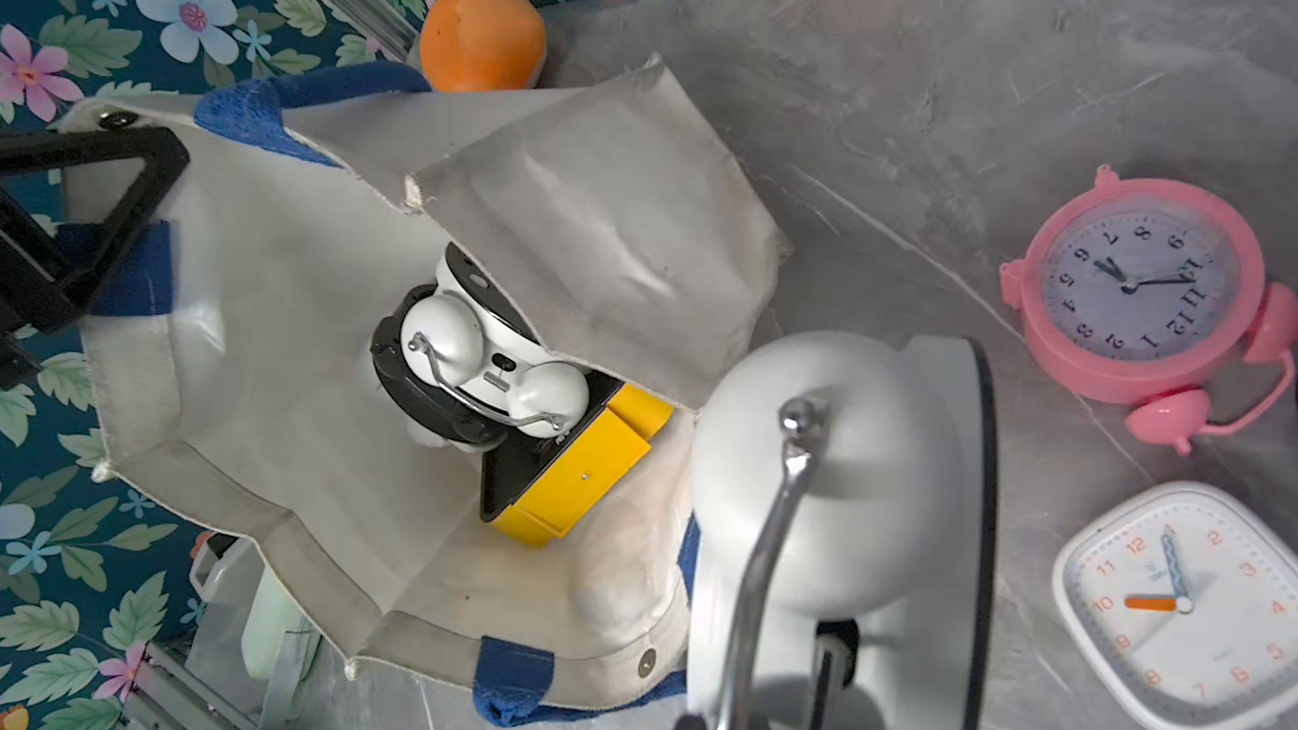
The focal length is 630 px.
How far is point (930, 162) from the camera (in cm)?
43.8
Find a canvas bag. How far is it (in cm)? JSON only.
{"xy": [589, 191], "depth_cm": 25.6}
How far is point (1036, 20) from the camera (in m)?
0.432
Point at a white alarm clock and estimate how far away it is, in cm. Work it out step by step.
Location: (1201, 618)
Endpoints: (1106, 684), (1296, 557)
Size in pixels = √((1296 − 1106)² + (684 − 557)²) = 229 px
Actual size ≈ 9.7 cm
Distance = focal length × actual size / size in pixels = 630 × 9.7 / 229 = 26.7 cm
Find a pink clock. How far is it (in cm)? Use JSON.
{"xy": [1139, 290], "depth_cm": 33.2}
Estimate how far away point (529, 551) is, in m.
0.381
